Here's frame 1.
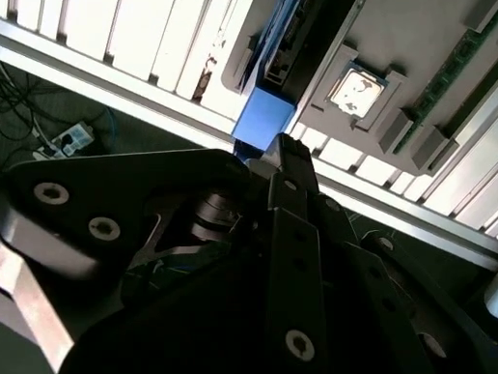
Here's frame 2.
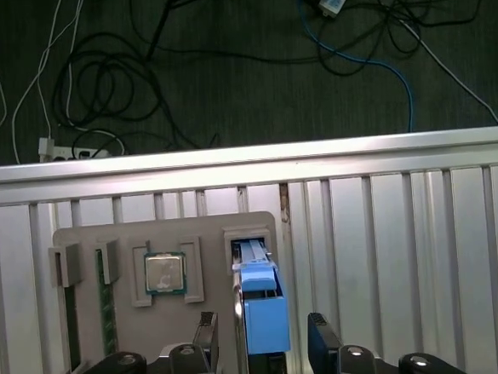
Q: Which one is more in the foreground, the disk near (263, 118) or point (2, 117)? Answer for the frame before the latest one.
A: disk near (263, 118)
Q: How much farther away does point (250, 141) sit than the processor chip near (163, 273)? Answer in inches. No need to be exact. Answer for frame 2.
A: 34
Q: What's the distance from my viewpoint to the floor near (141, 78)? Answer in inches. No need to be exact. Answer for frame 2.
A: 46
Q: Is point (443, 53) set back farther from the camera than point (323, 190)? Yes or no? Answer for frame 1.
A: no
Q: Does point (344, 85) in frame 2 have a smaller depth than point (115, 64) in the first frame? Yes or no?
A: no
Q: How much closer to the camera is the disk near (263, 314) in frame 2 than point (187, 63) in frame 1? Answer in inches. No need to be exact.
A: 6
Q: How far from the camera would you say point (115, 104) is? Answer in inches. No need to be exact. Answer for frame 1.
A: 13
